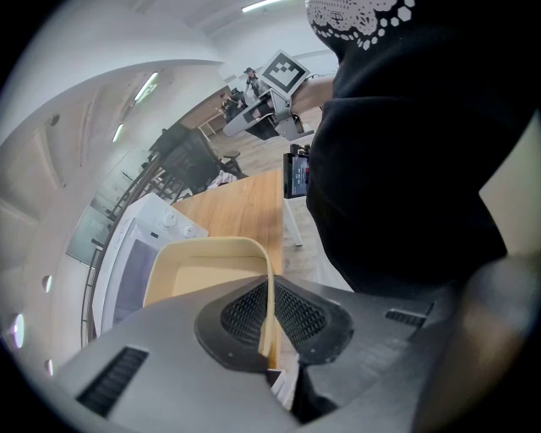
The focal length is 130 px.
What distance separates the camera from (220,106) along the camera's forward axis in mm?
3378

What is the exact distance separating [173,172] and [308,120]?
105.45 inches

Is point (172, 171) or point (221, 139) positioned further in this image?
point (221, 139)

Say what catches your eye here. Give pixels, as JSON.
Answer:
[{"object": "container", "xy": [199, 271]}, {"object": "microwave", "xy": [127, 262]}]

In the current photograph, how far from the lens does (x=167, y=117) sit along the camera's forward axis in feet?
9.925

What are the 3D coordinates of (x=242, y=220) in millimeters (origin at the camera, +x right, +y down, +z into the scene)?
(-99, 24, 440)

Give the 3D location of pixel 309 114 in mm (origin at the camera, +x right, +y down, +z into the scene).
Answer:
(919, -2305, 2448)

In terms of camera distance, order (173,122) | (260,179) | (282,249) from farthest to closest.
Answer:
(173,122), (260,179), (282,249)

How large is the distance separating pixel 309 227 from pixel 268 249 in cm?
85.0

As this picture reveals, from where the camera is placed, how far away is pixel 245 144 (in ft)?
8.889

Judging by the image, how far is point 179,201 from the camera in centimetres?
71.5

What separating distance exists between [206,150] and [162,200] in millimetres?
1081

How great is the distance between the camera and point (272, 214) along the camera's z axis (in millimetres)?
406

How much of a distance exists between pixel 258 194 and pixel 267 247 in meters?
0.217

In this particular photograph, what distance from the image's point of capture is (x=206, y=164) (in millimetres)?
1192

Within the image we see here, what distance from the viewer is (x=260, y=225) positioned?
400 millimetres

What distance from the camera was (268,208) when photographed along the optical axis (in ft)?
1.396

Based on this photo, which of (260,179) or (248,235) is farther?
(260,179)
